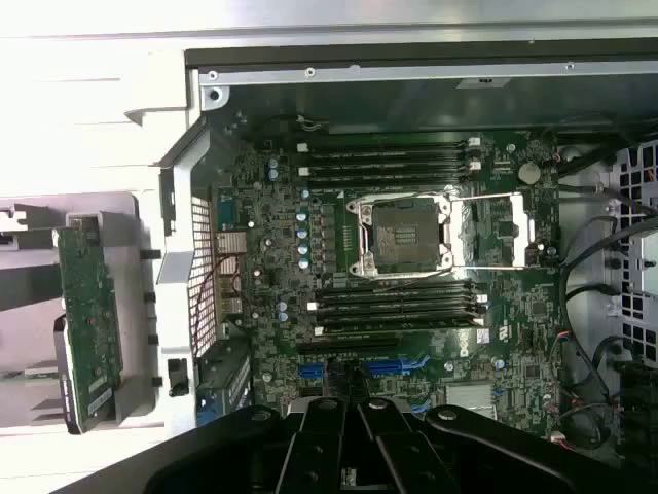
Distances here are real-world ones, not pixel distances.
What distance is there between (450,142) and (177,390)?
290 mm

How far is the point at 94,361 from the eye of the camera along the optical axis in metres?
0.32

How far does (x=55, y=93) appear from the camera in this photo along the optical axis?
1.202 feet

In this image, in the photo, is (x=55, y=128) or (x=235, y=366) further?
(x=55, y=128)

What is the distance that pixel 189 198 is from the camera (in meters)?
0.22

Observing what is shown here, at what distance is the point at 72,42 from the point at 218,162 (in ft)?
0.75

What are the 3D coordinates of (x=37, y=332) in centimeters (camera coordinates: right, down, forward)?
(-26.5, 7.4, 36.5)

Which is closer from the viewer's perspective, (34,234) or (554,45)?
(554,45)

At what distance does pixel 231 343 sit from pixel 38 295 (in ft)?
0.52

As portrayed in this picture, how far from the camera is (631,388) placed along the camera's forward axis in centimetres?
31.6

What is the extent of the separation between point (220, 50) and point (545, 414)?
1.299 ft

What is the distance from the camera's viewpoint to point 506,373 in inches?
14.49

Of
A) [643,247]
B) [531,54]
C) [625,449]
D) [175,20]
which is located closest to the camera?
[531,54]

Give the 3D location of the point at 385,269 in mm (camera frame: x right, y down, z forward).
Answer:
(50, 15, 359)

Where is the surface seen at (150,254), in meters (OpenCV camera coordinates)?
(-0.165, 0.003, 0.374)

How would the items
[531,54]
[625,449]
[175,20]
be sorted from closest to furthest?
[531,54] → [625,449] → [175,20]

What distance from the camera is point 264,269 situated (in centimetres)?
35.7

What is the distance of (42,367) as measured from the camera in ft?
1.13

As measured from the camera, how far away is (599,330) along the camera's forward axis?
1.262ft

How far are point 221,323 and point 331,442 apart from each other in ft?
0.85

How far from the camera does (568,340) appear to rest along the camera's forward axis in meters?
0.35

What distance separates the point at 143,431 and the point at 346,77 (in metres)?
0.36
